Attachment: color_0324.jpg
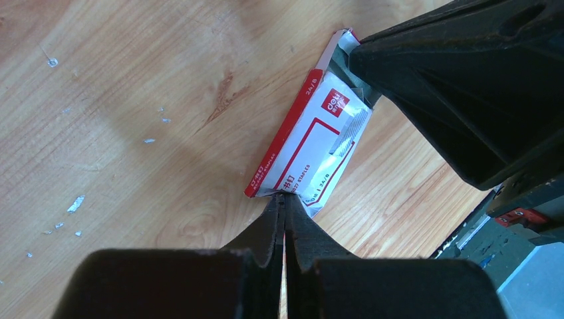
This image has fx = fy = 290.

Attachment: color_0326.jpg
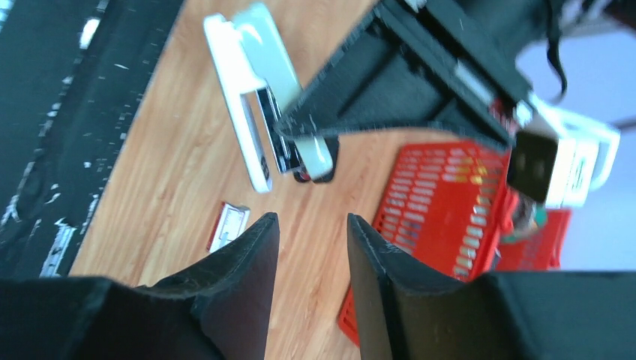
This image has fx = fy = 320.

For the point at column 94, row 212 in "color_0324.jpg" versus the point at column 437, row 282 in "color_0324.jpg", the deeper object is the point at column 94, row 212 in "color_0324.jpg".
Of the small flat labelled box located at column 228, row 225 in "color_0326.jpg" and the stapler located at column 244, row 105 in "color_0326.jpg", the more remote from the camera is the small flat labelled box.
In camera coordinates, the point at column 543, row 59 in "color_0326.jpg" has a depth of 0.77m.
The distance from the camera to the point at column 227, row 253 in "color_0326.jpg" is 0.09m.
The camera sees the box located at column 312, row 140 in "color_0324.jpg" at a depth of 0.14m.
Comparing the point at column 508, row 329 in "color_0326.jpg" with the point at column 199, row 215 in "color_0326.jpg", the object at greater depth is the point at column 199, row 215 in "color_0326.jpg".
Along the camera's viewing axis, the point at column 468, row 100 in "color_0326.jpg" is 0.16m out.
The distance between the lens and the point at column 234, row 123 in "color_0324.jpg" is 0.13m.
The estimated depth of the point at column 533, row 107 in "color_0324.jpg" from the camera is 0.08m.
